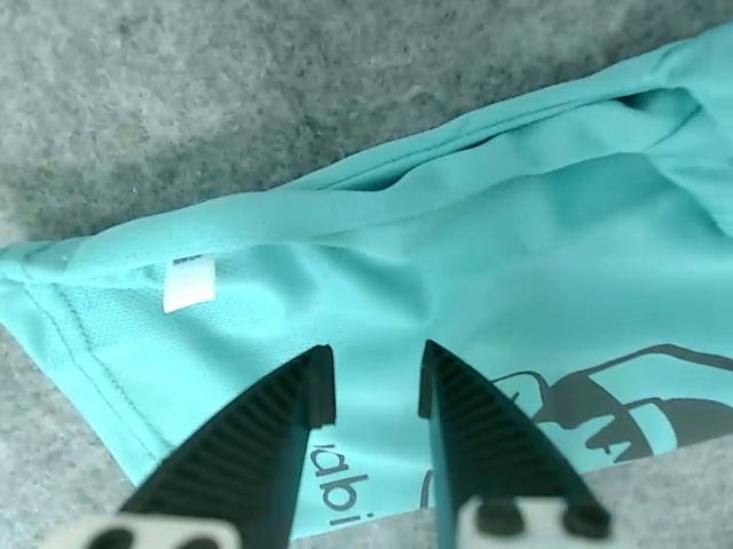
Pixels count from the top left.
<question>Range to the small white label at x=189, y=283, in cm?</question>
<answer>12.2 cm.</answer>
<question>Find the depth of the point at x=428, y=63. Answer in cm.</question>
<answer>13.4 cm.</answer>
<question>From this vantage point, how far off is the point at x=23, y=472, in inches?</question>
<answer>7.7 in.</answer>
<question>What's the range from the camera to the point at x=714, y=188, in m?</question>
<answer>0.132 m.</answer>
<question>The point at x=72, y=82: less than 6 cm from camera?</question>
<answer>No.</answer>
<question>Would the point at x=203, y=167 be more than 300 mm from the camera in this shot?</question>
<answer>No.</answer>
